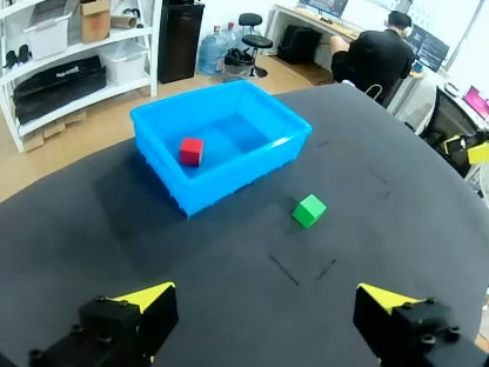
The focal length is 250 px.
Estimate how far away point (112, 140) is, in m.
1.270
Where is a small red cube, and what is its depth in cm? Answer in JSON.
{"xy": [189, 155], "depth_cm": 33.5}
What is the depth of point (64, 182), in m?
0.278
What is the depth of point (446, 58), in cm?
175.0
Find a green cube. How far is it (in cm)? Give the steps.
Location: (309, 209)
Edges: (299, 221), (319, 200)
Size in the image = √((319 - 299)² + (221 - 200)²) = 29 px
True size ≈ 4.0 cm
Distance from the camera = focal length · true size / size in the image = 250 · 4.0 / 29 = 34.5 cm
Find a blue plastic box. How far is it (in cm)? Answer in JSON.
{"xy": [249, 132], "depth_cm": 43.6}
